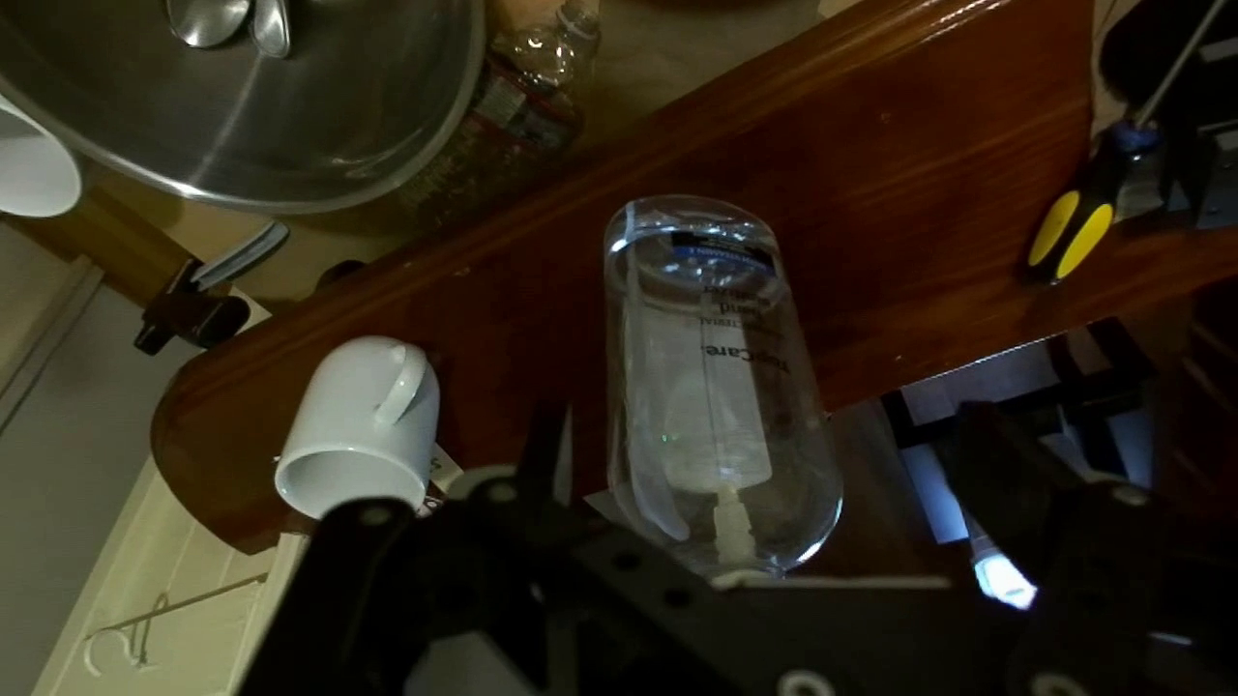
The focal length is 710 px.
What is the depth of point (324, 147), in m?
0.450
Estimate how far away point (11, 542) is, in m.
1.407
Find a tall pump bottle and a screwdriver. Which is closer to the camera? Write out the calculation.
Tall pump bottle: pixel (716, 367), depth ≈ 29.1 cm
Screwdriver: pixel (1073, 232), depth ≈ 38.1 cm
Compare the depths: 29.1 < 38.1
Closer: tall pump bottle
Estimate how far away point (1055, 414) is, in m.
1.540
